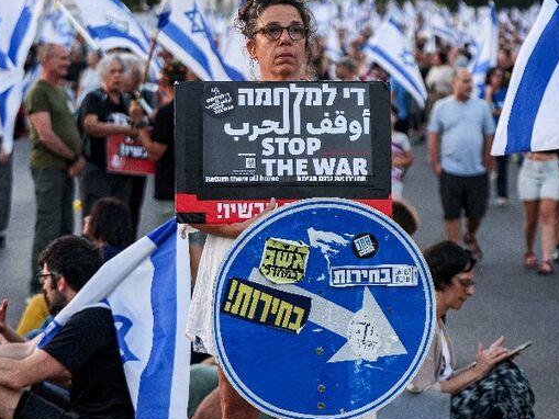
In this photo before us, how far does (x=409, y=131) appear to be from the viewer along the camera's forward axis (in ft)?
86.2

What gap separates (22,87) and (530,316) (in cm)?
434

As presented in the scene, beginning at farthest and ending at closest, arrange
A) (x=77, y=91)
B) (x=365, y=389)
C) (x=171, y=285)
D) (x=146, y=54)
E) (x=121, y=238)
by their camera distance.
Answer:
(x=77, y=91) > (x=146, y=54) > (x=121, y=238) > (x=171, y=285) > (x=365, y=389)

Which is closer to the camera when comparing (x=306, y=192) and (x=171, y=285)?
(x=306, y=192)

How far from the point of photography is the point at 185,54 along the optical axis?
40.4 ft

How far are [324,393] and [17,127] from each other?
1295 centimetres

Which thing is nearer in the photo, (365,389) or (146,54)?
(365,389)

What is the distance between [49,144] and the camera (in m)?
11.2

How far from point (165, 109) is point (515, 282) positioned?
3.49 m

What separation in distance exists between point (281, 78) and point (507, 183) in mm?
15174

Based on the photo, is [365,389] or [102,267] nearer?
[365,389]

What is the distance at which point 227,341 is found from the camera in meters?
3.49

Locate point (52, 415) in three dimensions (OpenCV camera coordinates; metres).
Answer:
(-0.91, 0.82, 5.95)

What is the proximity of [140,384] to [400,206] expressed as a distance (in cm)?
347

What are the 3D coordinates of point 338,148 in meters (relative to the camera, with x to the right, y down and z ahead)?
(0.15, -0.16, 3.86)

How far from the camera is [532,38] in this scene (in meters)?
6.03

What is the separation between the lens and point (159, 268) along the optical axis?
580 centimetres

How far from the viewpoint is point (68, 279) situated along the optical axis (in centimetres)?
658

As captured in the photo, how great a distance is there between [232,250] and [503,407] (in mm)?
3296

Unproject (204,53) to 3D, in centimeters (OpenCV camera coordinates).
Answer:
(-63, -131, 1247)

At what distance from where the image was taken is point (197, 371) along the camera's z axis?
712cm

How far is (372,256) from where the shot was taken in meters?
3.49

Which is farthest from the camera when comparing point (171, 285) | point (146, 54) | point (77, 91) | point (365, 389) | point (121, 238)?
point (77, 91)
